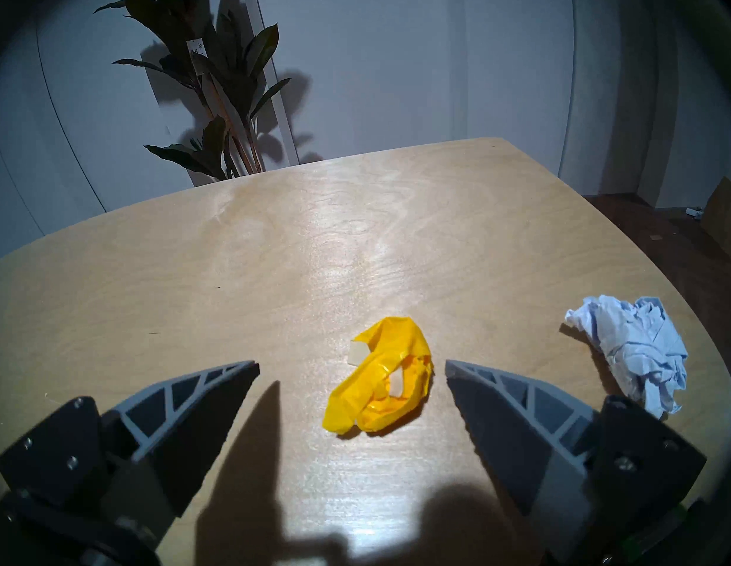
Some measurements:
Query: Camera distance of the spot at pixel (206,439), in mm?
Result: Roughly 77 mm
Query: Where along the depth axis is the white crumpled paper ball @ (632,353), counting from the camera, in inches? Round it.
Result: Roughly 3 in
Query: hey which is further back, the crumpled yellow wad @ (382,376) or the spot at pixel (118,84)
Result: The spot at pixel (118,84)
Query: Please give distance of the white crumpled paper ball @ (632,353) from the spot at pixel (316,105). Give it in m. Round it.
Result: Roughly 1.49 m
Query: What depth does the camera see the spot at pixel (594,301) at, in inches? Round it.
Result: Roughly 4 in
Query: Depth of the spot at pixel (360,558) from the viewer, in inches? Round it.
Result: Roughly 3 in
